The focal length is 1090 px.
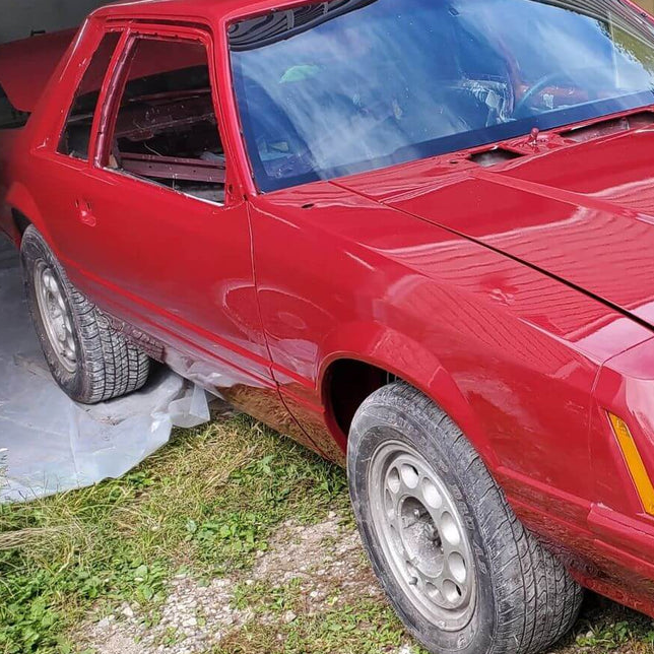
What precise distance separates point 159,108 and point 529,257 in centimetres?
214

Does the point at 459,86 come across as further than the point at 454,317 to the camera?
Yes

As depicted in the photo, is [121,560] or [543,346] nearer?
[543,346]

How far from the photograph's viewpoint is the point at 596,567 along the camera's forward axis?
2136mm

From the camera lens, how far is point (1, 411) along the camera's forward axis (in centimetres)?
454

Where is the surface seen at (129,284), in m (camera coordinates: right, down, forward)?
(-0.66, -0.14, 3.66)

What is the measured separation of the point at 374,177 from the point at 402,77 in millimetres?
410

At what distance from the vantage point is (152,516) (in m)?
3.65

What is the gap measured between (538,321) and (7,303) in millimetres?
4231

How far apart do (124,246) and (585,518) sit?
203 cm

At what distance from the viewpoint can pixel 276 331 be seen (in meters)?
2.86

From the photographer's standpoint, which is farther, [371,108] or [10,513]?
[10,513]

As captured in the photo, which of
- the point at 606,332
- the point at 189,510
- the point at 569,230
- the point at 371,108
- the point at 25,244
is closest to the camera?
the point at 606,332

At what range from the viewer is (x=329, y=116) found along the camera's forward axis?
3.03 metres

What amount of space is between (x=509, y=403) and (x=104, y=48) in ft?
7.97

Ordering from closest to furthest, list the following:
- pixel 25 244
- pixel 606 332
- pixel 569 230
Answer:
pixel 606 332 → pixel 569 230 → pixel 25 244

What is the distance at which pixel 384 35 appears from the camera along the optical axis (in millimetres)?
3189

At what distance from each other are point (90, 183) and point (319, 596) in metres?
1.63

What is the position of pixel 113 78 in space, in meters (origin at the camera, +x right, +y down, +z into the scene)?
(-0.73, -0.85, 3.77)

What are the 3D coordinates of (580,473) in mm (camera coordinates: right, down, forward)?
(469, 272, 2013)

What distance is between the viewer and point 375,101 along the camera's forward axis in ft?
10.1

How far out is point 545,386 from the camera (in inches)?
79.8

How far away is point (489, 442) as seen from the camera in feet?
7.19
